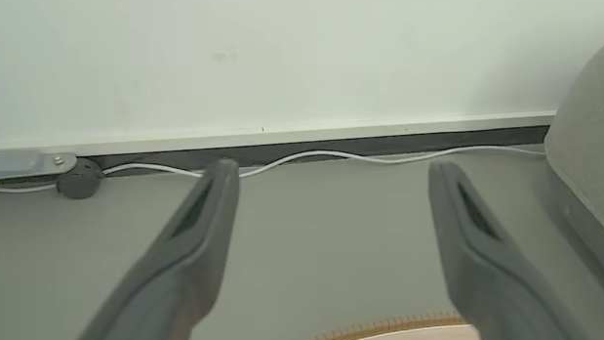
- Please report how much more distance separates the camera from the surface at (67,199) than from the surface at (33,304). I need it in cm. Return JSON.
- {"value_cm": 12.8}
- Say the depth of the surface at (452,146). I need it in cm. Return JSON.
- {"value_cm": 81.7}
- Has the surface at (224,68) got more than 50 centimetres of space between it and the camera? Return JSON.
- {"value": true}
